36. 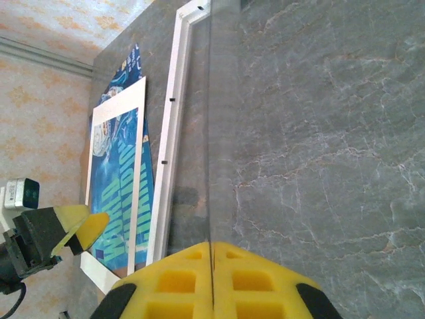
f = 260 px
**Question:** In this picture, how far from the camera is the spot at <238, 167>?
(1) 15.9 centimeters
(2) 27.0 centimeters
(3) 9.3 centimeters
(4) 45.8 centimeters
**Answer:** (2) 27.0 centimeters

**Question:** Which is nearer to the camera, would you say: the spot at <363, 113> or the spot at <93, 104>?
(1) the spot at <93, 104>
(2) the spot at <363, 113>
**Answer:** (2) the spot at <363, 113>

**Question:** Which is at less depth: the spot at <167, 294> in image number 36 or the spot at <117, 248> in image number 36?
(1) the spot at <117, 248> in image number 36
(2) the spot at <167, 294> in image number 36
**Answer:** (2) the spot at <167, 294> in image number 36

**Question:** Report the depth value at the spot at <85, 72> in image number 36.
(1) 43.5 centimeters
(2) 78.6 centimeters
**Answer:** (2) 78.6 centimeters

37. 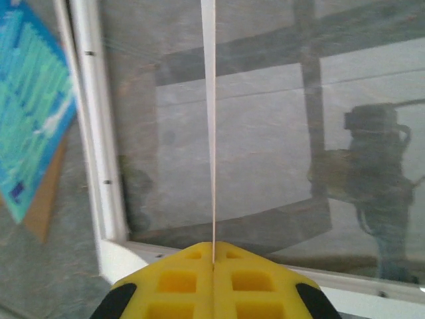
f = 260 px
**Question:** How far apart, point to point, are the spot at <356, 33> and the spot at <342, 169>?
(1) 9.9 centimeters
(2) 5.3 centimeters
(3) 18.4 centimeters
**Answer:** (1) 9.9 centimeters

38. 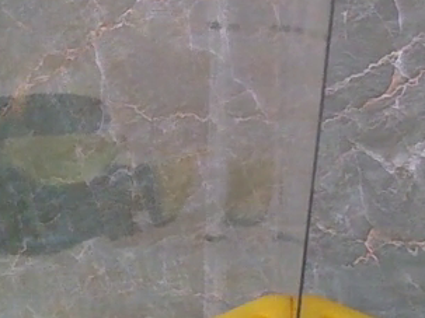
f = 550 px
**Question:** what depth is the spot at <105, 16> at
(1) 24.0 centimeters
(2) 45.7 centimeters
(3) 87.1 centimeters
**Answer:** (1) 24.0 centimeters

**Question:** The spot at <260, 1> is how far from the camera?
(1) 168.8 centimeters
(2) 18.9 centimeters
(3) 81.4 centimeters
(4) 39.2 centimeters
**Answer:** (2) 18.9 centimeters

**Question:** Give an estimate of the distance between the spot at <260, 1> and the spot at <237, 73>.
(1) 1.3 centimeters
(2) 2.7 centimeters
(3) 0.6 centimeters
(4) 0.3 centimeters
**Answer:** (2) 2.7 centimeters

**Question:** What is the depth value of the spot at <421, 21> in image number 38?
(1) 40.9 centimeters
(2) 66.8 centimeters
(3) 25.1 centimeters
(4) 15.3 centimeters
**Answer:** (4) 15.3 centimeters

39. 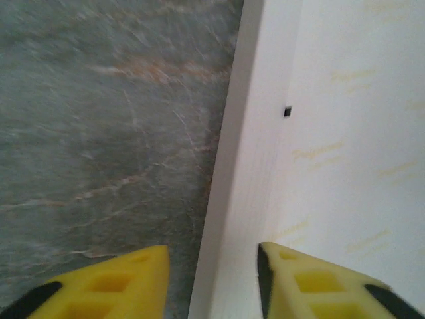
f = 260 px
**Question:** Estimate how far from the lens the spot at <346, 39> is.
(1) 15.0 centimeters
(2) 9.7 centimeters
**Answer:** (1) 15.0 centimeters

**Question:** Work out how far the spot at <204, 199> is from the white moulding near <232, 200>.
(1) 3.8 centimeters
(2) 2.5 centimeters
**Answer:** (2) 2.5 centimeters

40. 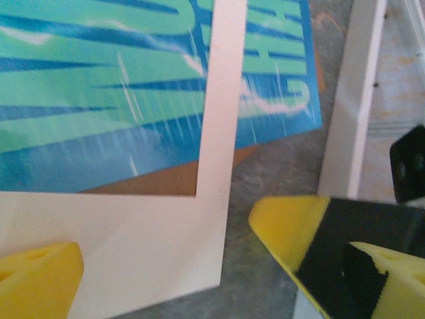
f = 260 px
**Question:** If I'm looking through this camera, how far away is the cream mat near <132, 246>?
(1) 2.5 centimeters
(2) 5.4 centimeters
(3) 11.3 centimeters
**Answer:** (3) 11.3 centimeters

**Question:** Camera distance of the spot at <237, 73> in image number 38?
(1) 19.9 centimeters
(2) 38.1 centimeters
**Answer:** (1) 19.9 centimeters

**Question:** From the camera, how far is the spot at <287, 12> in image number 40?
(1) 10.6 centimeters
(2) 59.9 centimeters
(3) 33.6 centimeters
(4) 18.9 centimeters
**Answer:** (4) 18.9 centimeters

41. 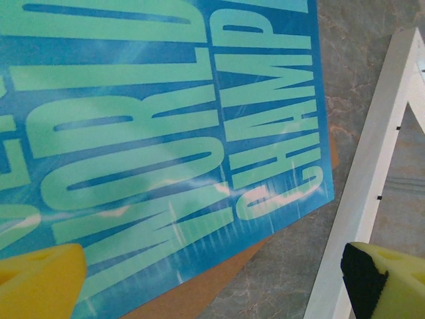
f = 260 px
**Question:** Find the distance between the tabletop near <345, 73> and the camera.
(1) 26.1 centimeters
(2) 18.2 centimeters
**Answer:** (1) 26.1 centimeters

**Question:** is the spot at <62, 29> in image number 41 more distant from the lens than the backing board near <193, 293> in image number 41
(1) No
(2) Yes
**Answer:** (1) No

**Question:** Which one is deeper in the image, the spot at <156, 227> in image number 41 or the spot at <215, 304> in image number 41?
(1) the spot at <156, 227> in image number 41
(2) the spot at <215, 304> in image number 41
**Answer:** (2) the spot at <215, 304> in image number 41

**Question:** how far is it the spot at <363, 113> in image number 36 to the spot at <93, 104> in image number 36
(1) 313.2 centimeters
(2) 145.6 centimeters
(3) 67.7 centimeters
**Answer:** (3) 67.7 centimeters

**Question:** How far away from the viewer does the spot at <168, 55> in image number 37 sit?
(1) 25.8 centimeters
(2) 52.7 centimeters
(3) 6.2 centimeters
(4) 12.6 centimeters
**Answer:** (1) 25.8 centimeters

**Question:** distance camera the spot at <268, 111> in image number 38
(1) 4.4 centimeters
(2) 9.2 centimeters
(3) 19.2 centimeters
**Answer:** (3) 19.2 centimeters

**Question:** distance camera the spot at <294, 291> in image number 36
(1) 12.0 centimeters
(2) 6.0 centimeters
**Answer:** (2) 6.0 centimeters

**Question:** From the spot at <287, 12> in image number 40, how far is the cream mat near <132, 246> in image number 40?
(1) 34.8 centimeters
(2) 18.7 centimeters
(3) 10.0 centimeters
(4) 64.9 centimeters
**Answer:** (2) 18.7 centimeters

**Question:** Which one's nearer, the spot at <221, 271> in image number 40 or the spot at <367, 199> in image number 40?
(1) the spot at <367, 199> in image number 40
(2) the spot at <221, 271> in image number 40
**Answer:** (2) the spot at <221, 271> in image number 40

